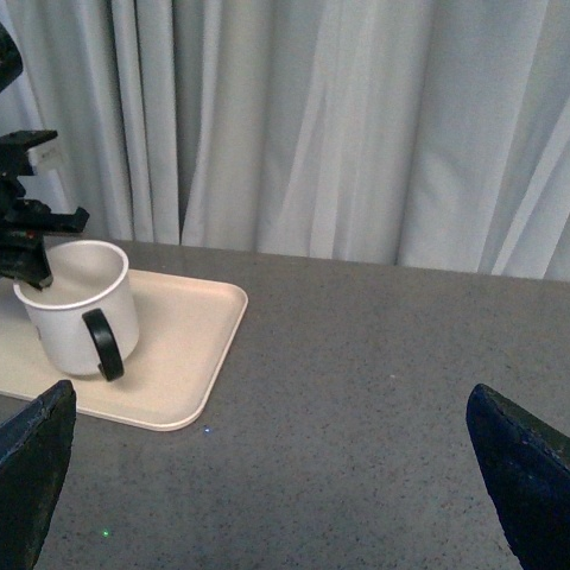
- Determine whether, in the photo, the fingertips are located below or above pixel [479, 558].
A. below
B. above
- B.
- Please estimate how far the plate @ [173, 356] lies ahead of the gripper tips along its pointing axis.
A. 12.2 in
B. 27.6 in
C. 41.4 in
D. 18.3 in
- A.
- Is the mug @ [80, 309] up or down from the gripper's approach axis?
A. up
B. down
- B.
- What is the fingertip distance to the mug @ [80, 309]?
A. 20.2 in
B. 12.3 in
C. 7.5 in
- B.
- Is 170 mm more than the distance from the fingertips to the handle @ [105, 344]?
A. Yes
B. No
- B.
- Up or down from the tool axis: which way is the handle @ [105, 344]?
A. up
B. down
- B.
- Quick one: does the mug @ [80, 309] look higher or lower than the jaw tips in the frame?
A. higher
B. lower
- A.
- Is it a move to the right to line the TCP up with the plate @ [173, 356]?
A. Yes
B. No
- B.
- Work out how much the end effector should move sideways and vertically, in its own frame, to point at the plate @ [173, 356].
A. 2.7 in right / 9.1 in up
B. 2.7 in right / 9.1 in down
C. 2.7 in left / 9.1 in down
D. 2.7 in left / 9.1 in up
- C.
